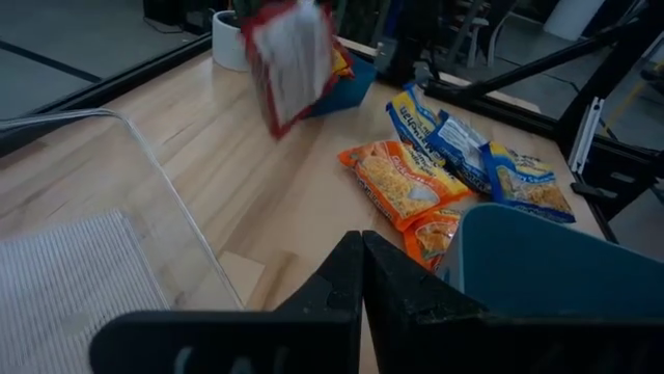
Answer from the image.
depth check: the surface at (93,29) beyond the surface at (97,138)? yes
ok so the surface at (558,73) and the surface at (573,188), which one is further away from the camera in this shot the surface at (558,73)
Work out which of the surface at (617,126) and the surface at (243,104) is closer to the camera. the surface at (243,104)
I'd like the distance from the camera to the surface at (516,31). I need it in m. 4.6 metres
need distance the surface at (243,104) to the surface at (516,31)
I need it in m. 5.3 metres
